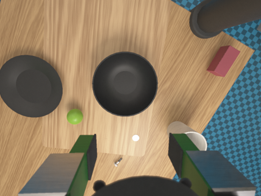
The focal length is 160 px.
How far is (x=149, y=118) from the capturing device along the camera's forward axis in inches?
18.00

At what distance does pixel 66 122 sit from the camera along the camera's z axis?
45.0 centimetres

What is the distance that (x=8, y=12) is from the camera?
1.244 ft

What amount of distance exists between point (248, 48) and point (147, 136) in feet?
1.225

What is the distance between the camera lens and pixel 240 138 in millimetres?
1377

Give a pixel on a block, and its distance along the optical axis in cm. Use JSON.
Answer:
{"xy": [223, 60], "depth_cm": 38.8}

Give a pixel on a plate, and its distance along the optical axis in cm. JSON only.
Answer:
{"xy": [29, 86], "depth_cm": 41.8}

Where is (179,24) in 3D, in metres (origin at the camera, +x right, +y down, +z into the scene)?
(0.126, -0.190, 0.401)

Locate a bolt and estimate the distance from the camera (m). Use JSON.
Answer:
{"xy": [117, 163], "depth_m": 0.477}

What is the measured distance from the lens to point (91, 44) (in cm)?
40.3

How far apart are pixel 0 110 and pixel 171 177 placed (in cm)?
55.0

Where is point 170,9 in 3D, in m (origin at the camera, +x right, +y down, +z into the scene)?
(0.100, -0.223, 0.392)

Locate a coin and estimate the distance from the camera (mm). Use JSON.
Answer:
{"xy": [135, 137], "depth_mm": 468}

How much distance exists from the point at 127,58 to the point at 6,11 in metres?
0.317

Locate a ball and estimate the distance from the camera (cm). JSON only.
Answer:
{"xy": [75, 116], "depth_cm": 40.4}

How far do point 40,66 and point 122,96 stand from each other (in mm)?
225

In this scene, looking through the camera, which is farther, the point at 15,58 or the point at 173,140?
the point at 15,58

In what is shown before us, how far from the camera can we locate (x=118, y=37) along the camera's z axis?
15.82 inches

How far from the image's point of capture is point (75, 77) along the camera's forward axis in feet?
1.383

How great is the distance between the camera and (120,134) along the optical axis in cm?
46.5

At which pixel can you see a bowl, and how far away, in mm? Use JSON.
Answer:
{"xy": [125, 84], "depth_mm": 427}

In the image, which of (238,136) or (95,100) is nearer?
(95,100)

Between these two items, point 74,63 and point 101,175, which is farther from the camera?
point 101,175
